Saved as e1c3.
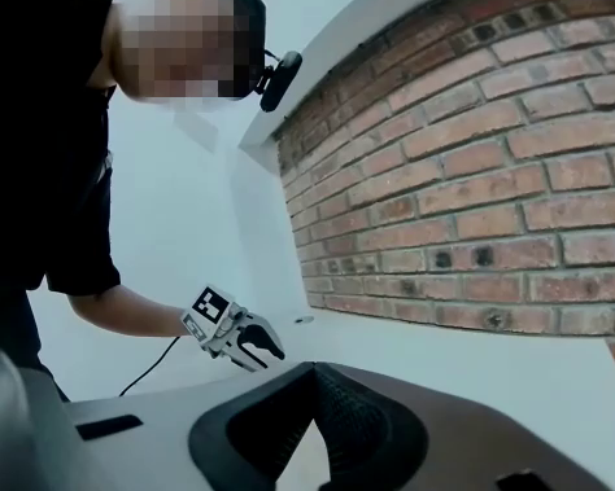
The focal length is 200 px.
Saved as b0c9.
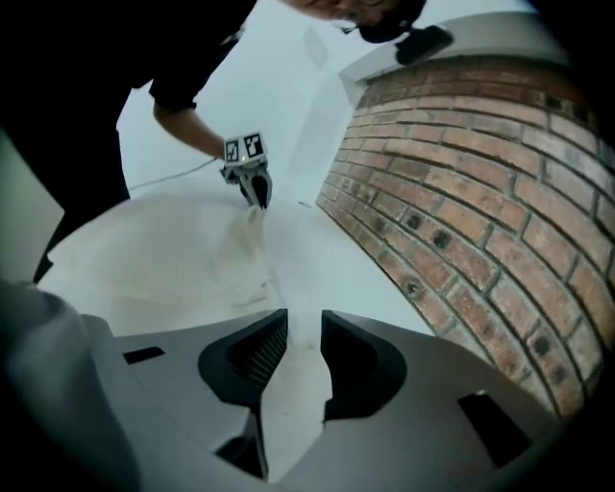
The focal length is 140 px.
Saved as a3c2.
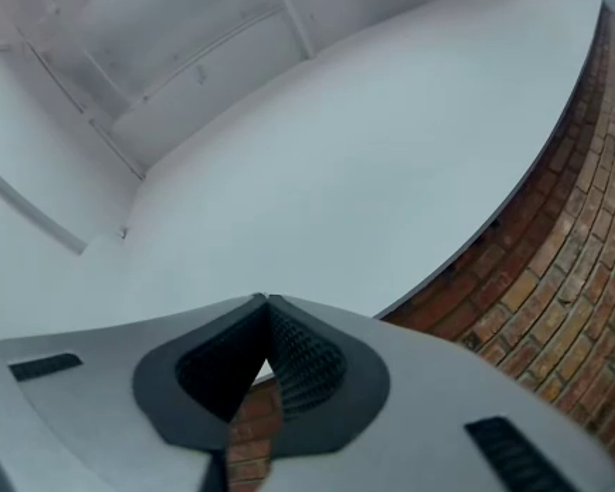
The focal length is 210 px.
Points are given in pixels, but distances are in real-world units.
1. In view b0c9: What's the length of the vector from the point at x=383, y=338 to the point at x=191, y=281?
18.4 centimetres
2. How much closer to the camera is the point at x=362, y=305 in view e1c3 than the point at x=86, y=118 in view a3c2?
32.1 centimetres
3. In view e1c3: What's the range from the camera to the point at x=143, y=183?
59.8 centimetres
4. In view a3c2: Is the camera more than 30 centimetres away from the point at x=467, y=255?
Yep
